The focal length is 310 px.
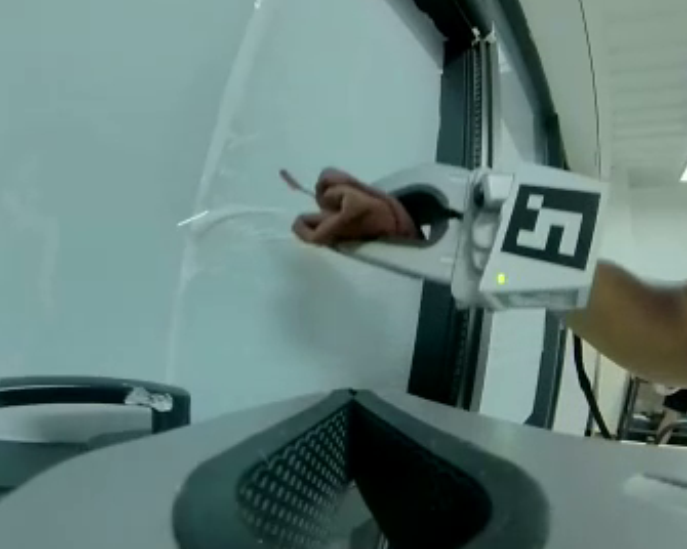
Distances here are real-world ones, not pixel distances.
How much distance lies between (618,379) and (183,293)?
3719mm

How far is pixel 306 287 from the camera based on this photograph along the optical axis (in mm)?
342

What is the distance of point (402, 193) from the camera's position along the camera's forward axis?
245mm

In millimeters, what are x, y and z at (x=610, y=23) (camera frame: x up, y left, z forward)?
(1431, -1560, 1097)

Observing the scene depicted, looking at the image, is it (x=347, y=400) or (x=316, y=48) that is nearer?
(x=347, y=400)

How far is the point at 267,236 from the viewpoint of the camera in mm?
300

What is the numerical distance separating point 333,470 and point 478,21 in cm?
75.6

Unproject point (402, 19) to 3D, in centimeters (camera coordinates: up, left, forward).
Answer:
(46.1, -10.6, 44.6)

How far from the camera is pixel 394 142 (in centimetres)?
44.4

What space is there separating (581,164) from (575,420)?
8.129 ft

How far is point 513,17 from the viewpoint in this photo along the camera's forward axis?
3.694ft

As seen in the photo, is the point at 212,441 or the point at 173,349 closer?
the point at 212,441

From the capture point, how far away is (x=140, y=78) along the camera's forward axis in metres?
0.20

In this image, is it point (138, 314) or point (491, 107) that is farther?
point (491, 107)

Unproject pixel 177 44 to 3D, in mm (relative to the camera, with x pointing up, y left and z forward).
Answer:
(198, 148, 209)

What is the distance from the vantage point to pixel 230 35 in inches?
9.55

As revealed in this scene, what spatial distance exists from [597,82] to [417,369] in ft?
7.70

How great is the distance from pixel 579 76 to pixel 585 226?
225.7cm

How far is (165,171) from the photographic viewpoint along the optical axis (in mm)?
223

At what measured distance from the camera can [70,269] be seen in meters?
0.18

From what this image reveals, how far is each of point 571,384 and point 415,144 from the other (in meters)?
3.07

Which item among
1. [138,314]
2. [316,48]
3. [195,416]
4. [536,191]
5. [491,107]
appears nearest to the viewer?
[536,191]

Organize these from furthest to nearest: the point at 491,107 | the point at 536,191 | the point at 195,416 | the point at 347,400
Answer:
the point at 491,107 → the point at 195,416 → the point at 536,191 → the point at 347,400
